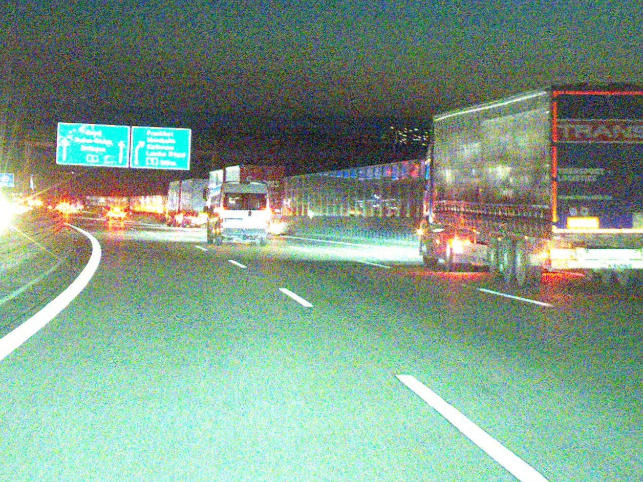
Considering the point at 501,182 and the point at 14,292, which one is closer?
the point at 14,292

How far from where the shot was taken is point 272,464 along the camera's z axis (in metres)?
10.5

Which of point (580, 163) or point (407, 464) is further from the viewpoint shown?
point (580, 163)

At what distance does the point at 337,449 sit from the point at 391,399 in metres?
2.98

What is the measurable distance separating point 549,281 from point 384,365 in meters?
17.1

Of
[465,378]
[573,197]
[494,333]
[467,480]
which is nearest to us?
[467,480]

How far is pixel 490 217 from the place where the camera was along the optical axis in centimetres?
3923

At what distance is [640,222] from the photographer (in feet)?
101

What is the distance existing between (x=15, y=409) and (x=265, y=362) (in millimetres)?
4544

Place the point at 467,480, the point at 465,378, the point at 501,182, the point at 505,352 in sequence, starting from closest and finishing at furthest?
the point at 467,480 < the point at 465,378 < the point at 505,352 < the point at 501,182

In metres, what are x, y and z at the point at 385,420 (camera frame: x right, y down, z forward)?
(0.46, 1.28, 12.66)

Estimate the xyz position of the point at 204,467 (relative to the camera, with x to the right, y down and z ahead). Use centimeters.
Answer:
(-69, 133, 1033)

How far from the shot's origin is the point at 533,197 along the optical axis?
30.7 m

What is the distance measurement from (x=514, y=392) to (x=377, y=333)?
6.59m

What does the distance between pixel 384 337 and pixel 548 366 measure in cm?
391

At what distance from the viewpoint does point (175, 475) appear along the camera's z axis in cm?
1008

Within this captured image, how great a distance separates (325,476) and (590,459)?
181cm

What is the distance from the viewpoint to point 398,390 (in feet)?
48.9

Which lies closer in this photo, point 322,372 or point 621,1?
point 322,372

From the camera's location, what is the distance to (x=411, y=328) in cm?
2254

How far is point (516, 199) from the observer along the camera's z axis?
119ft

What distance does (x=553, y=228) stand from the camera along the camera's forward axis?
108 ft

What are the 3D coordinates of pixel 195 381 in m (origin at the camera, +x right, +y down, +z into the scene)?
(-1.11, 1.23, 15.47)
